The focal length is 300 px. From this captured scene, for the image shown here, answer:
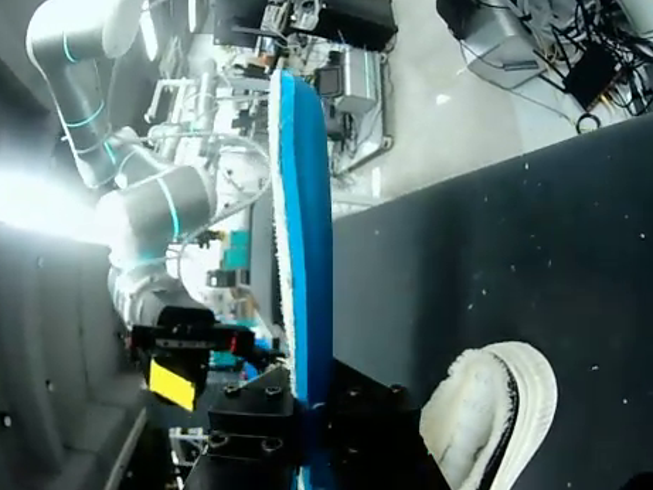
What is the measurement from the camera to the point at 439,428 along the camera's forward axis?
165 millimetres

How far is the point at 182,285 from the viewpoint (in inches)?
13.67

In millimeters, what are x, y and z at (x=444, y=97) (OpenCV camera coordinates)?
(588, -736, 1276)

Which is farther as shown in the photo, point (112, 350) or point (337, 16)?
point (112, 350)

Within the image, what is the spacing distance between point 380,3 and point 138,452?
647.5 cm

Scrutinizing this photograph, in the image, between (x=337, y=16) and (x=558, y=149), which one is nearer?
(x=558, y=149)

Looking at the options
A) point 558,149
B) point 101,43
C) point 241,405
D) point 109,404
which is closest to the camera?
point 241,405

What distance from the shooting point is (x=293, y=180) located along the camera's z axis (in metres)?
0.076

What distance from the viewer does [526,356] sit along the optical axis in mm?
151

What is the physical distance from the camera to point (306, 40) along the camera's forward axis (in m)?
3.282

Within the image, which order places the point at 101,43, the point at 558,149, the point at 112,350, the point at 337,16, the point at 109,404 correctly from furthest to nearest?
the point at 112,350
the point at 109,404
the point at 337,16
the point at 101,43
the point at 558,149

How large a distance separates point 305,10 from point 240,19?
447 millimetres

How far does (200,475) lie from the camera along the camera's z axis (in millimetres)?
50

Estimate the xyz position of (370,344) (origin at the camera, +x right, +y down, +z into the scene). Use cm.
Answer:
(6.0, 13.3, 38.4)

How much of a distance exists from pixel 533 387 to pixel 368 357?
270 mm

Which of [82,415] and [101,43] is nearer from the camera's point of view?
[101,43]

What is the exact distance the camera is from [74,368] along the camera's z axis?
8.111ft

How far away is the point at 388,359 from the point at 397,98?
69.14 inches

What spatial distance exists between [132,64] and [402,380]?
507.2 centimetres

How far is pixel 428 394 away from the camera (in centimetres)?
25.7

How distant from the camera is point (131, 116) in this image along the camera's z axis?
359.0 centimetres

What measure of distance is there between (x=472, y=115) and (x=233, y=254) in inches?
98.71

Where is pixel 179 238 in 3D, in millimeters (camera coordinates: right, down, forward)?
(-207, -10, 387)
